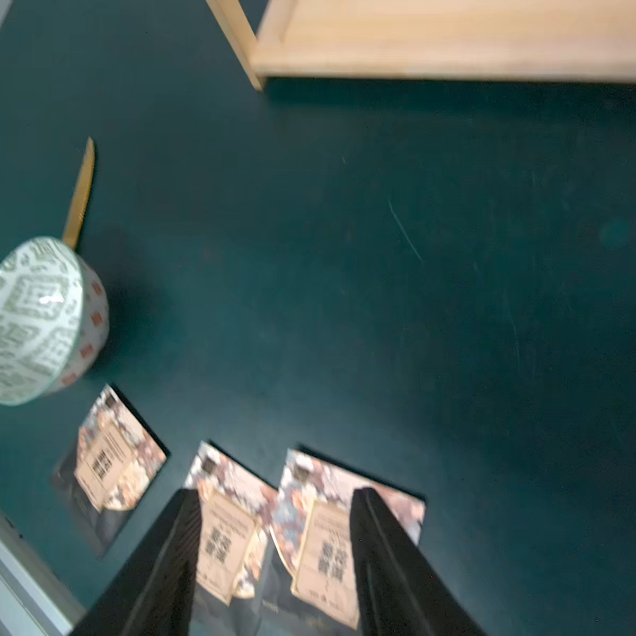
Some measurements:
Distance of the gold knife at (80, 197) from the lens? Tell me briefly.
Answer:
Roughly 36.0 cm.
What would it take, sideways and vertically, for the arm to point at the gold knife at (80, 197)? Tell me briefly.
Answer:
19.2 cm left and 2.2 cm up, roughly.
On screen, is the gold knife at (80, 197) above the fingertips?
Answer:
Yes.
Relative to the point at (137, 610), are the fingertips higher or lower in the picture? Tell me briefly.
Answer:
In the picture, the fingertips appear higher than the point at (137, 610).
